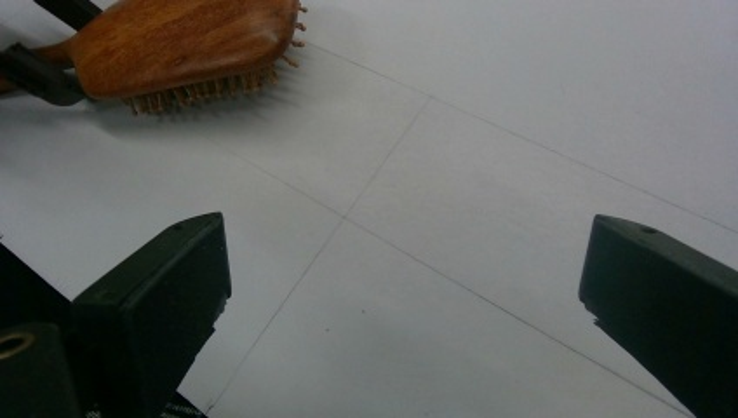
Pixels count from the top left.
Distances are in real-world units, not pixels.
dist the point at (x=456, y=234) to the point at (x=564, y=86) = 119 millimeters
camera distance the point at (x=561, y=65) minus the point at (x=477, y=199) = 35 millimeters
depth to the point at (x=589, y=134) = 212 millimeters
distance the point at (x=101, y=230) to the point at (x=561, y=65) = 284 millimeters
